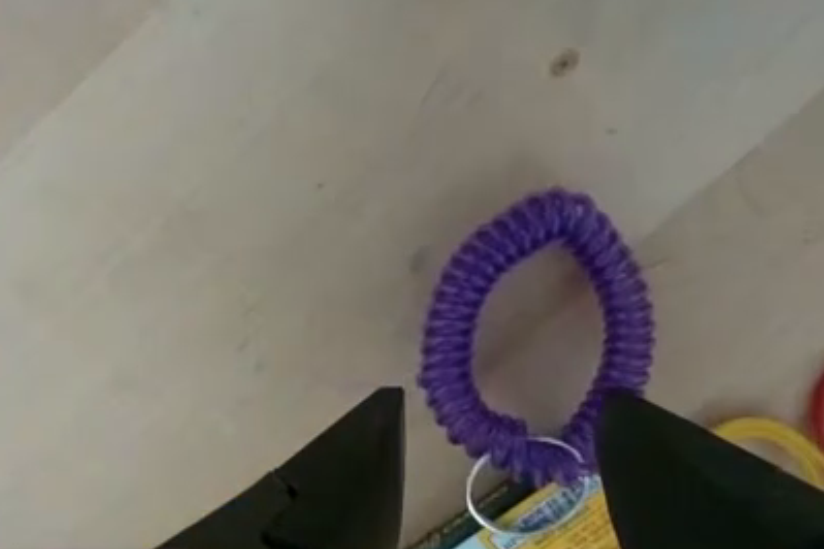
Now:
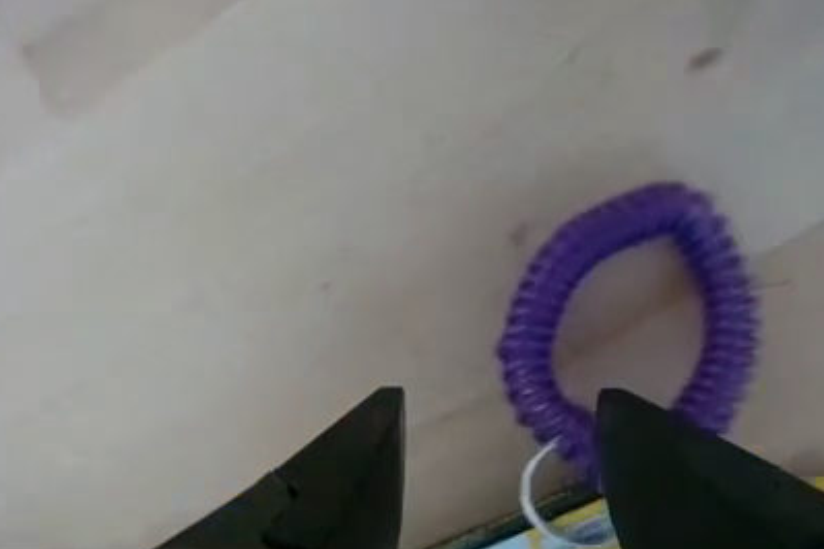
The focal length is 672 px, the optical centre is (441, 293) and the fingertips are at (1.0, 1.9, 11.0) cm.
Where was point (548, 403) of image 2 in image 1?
[478, 420]
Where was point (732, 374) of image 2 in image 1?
[634, 361]
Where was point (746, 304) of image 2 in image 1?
[639, 293]
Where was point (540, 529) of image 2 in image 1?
[487, 527]
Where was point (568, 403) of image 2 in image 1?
[496, 415]
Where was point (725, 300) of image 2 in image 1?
[620, 292]
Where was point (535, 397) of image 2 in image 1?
[465, 417]
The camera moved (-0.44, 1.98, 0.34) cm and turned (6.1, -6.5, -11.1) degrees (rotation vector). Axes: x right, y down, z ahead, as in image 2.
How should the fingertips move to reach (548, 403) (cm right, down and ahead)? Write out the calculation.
Match in image 1: (478, 420)
Lens distortion: small
Without the rotation = (478, 420) rotated by (-6.1, 6.5, 11.1) degrees = (524, 510)
Disparity in y = 510 - 403 = 107 px
Pixels from centre = 510 - 293 = 217 px
Depth = (focal length * move down - pixels from centre * move ahead) / disparity = (672 * 1.98 - 217 * 0.34) / 107 = (1330.56 - 73.78) / 107 = 1256.78 / 107 = 11.7 cm
Right of the camera = (x - centre x) * depth / focal length = (548 - 441) * 11.7 / 672 = 1.9 cm
Down from the camera = (y - centre y) * depth / focal length = (403 - 293) * 11.7 / 672 = 1.9 cm
Offset = (right, down, depth) - fingertips = (1.9, 1.9, 11.7) - (1.0, 1.9, 11.0) = (0.9, 0.0, 0.7) cm
Between the fingers? maybe
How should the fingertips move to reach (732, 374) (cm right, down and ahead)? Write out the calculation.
Match in image 1: (634, 361)
Lens distortion: small
Without the rotation = (634, 361) rotated by (-6.1, 6.5, 11.1) degrees = (699, 484)
Disparity in y = 484 - 374 = 110 px
Pixels from centre = 484 - 293 = 191 px
Depth = (focal length * move down - pixels from centre * move ahead) / disparity = (672 * 1.98 - 191 * 0.34) / 110 = (1330.56 - 64.94) / 110 = 1265.62 / 110 = 11.5 cm
Right of the camera = (x - centre x) * depth / focal length = (732 - 441) * 11.5 / 672 = 5.0 cm
Down from the camera = (y - centre y) * depth / focal length = (374 - 293) * 11.5 / 672 = 1.4 cm
Offset = (right, down, depth) - fingertips = (5.0, 1.4, 11.5) - (1.0, 1.9, 11.0) = (4.0, -0.5, 0.5) cm
Between the fingers? maybe
